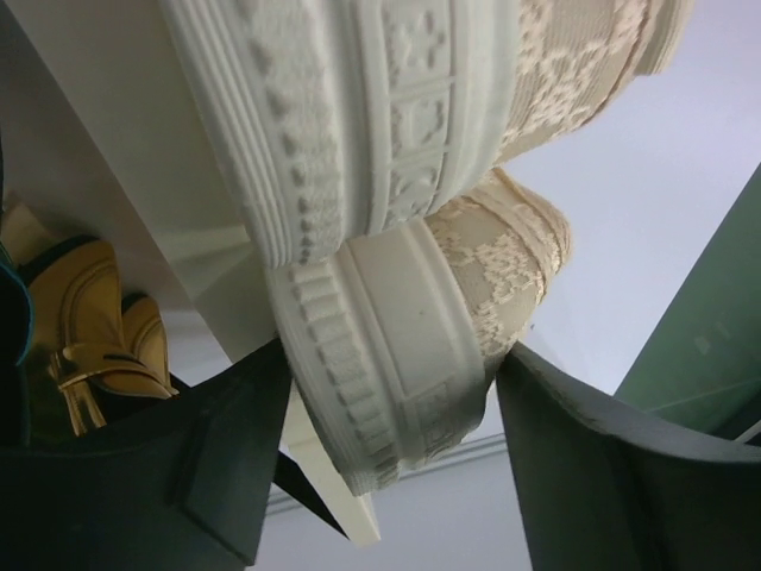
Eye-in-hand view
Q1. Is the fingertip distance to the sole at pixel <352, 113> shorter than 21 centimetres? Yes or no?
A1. yes

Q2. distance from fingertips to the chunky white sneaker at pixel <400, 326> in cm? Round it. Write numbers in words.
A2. five centimetres

